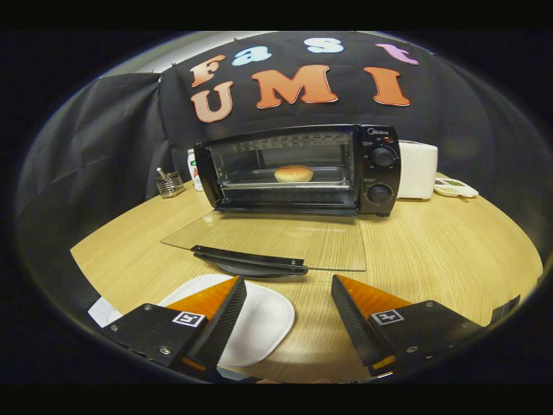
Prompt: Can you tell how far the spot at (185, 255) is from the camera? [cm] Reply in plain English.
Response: I'd say 29.7 cm.

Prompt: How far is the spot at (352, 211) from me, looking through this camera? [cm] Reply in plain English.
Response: Somewhere near 29.9 cm.

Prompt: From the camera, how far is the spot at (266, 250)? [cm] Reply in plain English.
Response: 28.1 cm.

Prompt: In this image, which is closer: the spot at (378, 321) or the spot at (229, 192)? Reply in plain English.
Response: The spot at (378, 321), I think.

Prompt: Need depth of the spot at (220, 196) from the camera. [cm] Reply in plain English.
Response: Estimated at 41.2 cm.

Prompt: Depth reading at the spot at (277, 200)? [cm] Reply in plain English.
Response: The spot at (277, 200) sits about 37.6 cm away.

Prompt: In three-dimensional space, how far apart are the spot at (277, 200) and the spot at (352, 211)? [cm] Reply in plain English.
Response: That's roughly 14.9 cm.

